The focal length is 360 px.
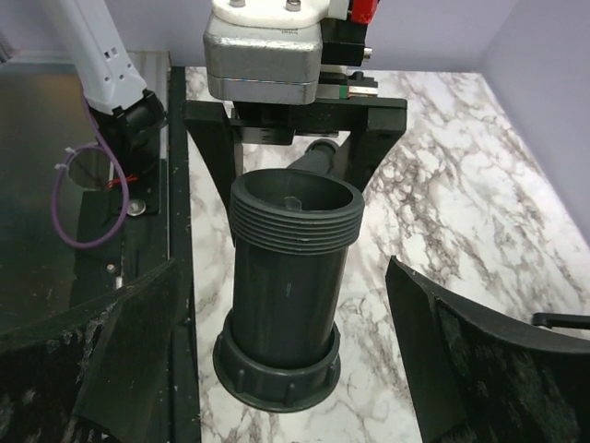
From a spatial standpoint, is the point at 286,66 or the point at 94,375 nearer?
the point at 94,375

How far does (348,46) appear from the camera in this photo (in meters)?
0.129

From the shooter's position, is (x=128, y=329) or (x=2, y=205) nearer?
(x=128, y=329)

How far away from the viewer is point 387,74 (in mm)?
828

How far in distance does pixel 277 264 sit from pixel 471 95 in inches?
34.30

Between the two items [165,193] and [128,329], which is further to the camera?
[165,193]

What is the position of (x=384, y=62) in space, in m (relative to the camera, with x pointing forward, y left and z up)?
(0.857, -0.208, 0.384)

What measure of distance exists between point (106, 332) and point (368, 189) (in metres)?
0.593

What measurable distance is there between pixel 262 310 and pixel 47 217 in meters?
0.512

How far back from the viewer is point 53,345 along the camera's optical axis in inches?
2.81

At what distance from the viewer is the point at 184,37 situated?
2.365 ft

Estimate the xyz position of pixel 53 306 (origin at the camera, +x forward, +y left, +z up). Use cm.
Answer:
(46.6, 31.9, -10.9)

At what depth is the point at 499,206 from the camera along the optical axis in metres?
0.683

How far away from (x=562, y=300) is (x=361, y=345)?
368 mm

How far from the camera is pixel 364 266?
57.2cm

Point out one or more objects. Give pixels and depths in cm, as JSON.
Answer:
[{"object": "black fitting", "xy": [288, 287], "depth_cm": 14.7}]

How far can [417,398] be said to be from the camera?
0.371 feet

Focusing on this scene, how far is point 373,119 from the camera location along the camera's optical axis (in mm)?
185
